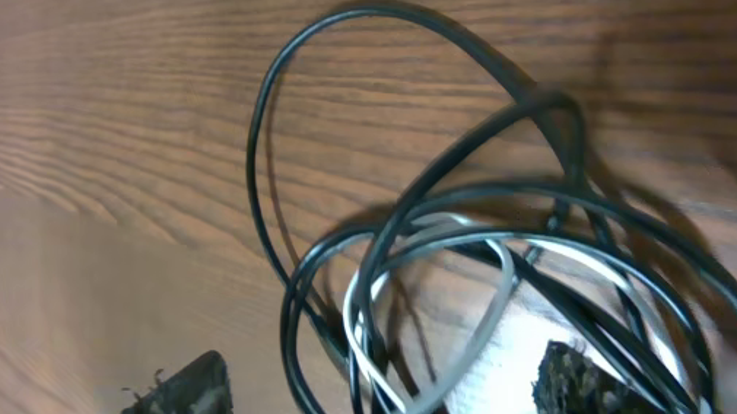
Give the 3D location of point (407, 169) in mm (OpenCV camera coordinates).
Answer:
(16, -15, 194)

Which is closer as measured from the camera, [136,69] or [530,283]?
[530,283]

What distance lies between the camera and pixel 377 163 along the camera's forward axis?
0.20 meters

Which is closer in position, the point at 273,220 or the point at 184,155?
the point at 273,220

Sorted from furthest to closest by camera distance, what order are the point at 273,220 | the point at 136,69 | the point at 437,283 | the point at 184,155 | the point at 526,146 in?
the point at 136,69, the point at 184,155, the point at 273,220, the point at 437,283, the point at 526,146

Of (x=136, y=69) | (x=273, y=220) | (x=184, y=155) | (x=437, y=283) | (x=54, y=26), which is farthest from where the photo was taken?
(x=54, y=26)

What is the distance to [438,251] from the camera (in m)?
0.19

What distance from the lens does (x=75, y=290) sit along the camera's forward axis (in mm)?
392

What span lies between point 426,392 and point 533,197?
9.0 centimetres

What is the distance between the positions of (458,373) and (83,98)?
0.33 m

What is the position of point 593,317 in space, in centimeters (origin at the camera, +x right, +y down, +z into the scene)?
(6.8, 3.3, 14.1)

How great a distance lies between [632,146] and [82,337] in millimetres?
425

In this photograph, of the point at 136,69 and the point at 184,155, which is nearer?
the point at 184,155

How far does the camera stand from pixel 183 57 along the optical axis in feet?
0.91

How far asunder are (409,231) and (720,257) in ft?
0.33

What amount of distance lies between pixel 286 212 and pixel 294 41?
8.1 centimetres

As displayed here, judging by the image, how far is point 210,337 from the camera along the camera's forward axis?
0.28 meters

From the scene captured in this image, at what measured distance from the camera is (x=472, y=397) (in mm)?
183

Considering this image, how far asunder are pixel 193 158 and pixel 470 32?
0.583 feet

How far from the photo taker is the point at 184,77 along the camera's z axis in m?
0.28

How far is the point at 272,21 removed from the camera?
23.2 centimetres

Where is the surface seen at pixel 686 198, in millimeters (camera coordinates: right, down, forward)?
(94, -2, 138)

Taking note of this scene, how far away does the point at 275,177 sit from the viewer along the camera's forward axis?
0.24 metres
